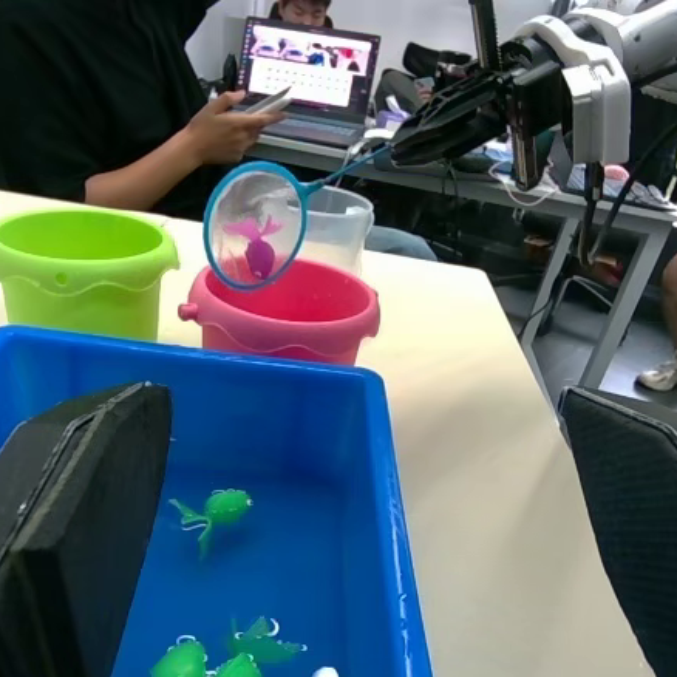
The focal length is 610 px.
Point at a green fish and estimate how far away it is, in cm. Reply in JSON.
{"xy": [224, 506], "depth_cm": 27.6}
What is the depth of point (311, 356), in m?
0.322
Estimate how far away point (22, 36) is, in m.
0.824
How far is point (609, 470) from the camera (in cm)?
8.2
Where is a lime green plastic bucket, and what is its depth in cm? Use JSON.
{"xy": [74, 269], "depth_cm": 34.0}
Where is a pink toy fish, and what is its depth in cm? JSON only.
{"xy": [260, 254], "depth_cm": 36.0}
